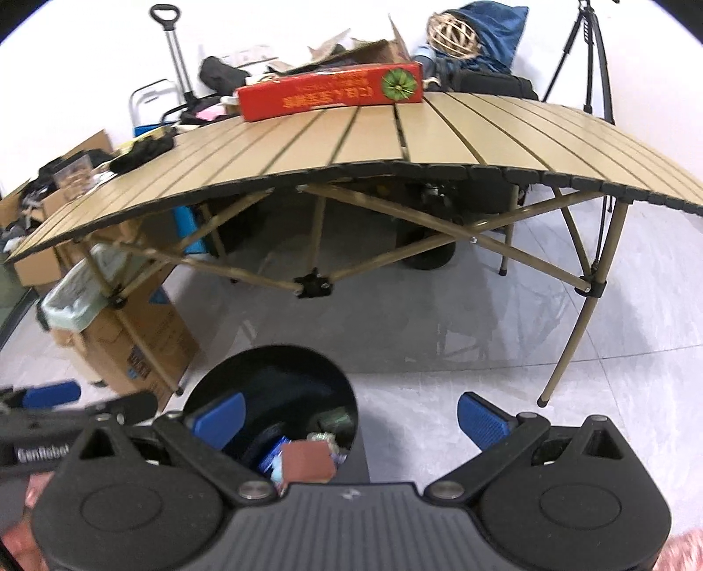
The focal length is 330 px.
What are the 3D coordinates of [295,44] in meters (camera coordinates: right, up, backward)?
(-0.228, 1.067, -0.932)

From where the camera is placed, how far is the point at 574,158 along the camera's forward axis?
0.768 ft

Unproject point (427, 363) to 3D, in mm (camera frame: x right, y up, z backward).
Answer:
(161, -102, -700)

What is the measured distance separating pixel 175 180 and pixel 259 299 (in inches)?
25.02

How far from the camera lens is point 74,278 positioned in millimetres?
571

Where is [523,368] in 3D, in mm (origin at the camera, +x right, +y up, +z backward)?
(378, -114, -651)

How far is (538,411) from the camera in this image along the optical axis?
57.1cm

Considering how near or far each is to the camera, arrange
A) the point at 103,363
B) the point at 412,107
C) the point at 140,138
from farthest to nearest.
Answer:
the point at 140,138 → the point at 103,363 → the point at 412,107

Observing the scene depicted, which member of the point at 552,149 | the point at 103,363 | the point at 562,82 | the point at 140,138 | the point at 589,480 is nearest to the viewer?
the point at 589,480

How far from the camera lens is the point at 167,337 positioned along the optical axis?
0.691 meters

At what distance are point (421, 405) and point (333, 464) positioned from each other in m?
0.271

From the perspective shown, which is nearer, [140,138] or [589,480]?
[589,480]

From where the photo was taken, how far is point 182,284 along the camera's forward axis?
1050mm

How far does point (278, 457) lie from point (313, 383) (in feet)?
0.478

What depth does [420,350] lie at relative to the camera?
729mm

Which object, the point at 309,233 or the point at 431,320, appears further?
the point at 309,233

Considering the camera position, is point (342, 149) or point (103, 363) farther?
point (103, 363)

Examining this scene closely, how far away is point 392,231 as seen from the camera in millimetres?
1101

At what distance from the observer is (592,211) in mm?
1108

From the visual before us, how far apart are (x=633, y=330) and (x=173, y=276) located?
1.543 m

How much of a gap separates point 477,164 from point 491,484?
231 mm

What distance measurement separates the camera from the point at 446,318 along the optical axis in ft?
2.578

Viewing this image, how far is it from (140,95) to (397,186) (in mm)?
1311
